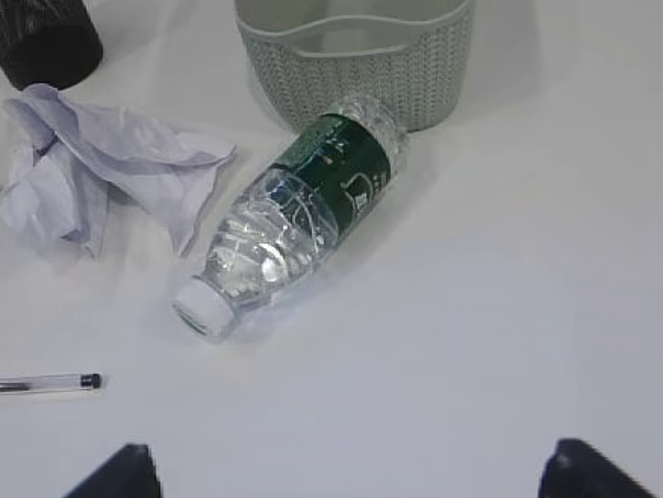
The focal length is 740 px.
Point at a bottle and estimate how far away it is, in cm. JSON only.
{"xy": [294, 215], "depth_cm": 41.3}
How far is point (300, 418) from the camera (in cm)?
39.6
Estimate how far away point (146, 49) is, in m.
0.604
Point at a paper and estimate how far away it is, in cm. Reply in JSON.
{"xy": [74, 150], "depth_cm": 45.2}
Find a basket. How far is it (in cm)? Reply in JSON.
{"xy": [327, 37], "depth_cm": 44.8}
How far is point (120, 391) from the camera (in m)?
0.419
